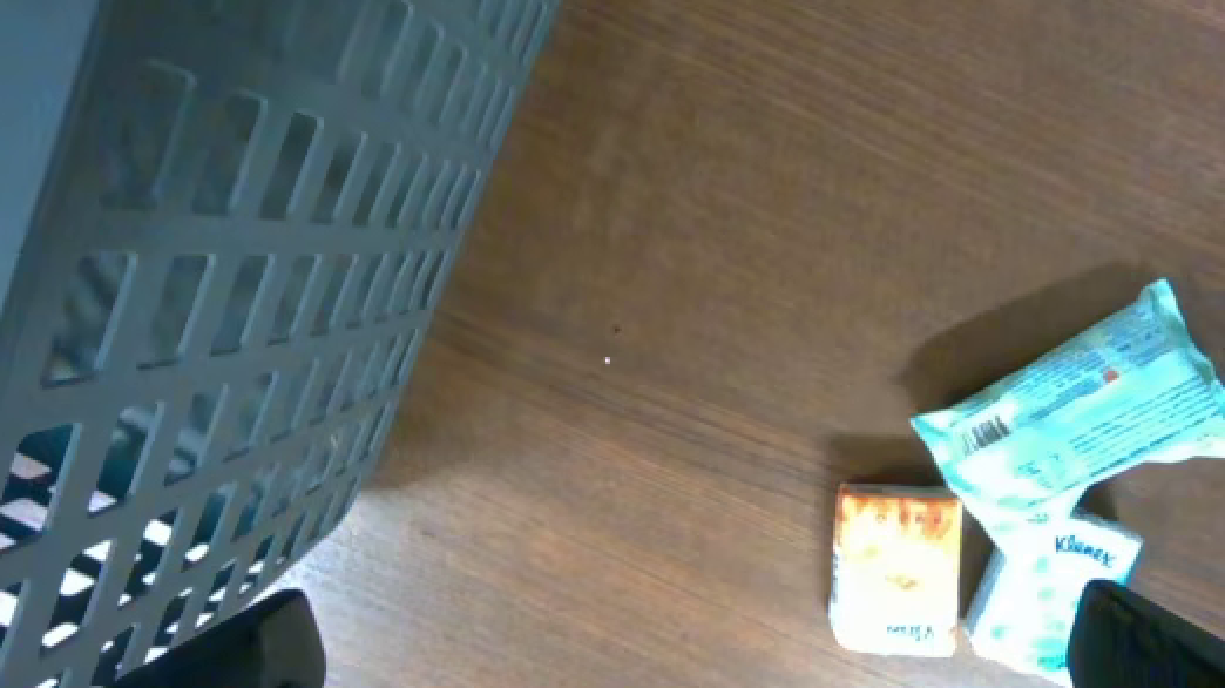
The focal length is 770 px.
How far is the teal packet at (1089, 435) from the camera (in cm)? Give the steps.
Real span ~ 11.6 cm
Edge pixels: (965, 505), (1213, 366)
Span in pixels = sqrt((1213 - 965)**2 + (505 - 366)**2) = 284 px
Depth = focal length * real span / span in pixels = 770 * 11.6 / 284 = 31.5 cm
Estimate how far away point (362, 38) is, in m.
0.197
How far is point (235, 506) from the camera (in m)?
0.245
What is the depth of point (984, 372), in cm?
35.8
